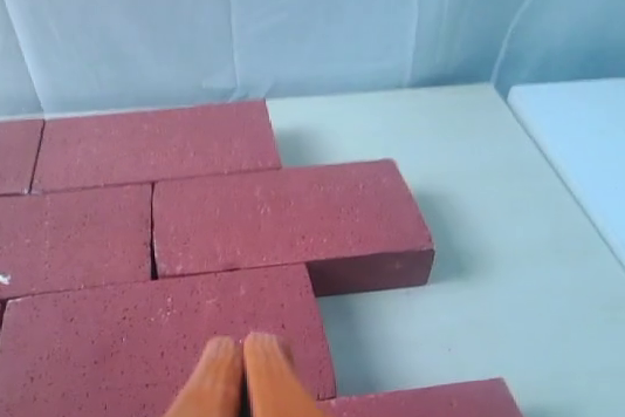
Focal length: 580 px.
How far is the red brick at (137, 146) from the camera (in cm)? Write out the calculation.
Real span ≈ 23.3 cm
Endpoints: (39, 156), (272, 134)
Apparent span = √((272 - 39)² + (156 - 134)²) = 234 px
Distance = focal length · real span / apparent span = 580 · 23.3 / 234 = 57.8 cm
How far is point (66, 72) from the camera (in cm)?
67.8
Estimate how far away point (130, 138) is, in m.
0.590
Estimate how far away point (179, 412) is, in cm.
8.5
